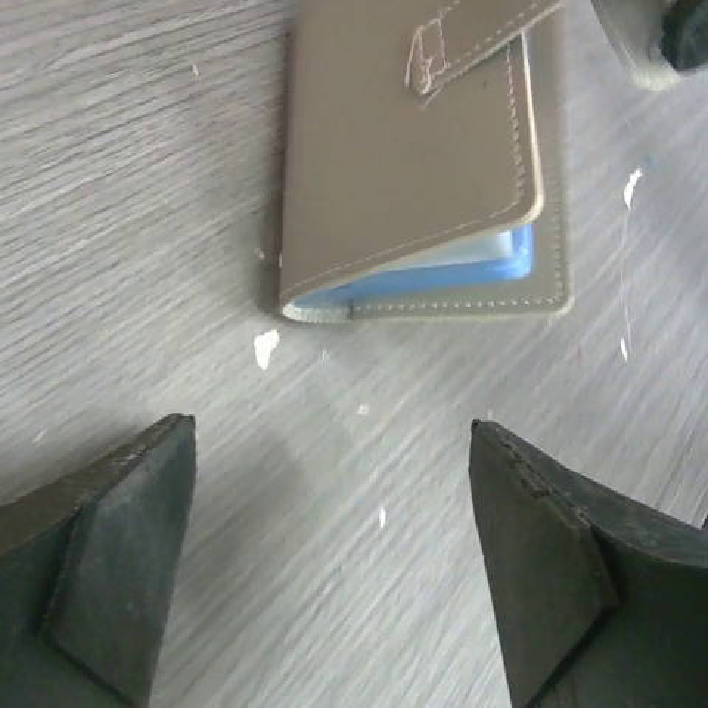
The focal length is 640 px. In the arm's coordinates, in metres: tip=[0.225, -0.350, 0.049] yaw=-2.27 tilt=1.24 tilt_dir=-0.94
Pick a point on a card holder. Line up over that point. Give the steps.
Card holder: pixel (427, 77)
Where the gripper would land: (265, 451)
Offset right in the picture ≈ 0.006 m
Offset up in the picture ≈ 0.082 m
Picture right, in the arm's axes = (cos(yaw), sin(yaw)) = (cos(-2.27), sin(-2.27)) = (-0.644, -0.765)
Picture up, in the arm's axes = (-sin(yaw), cos(yaw)) = (0.765, -0.644)
Move = offset right * picture right + offset up * picture up = 0.006 * (-0.644, -0.765) + 0.082 * (0.765, -0.644) = (0.059, -0.057) m
New position = tip + move = (0.225, -0.350) + (0.059, -0.057) = (0.284, -0.407) m
Length of the move = sqrt(0.059^2 + (-0.057)^2) = 0.082 m
Lined up before the move (within 0.02 m)? 0.082 >= 0.02, so no
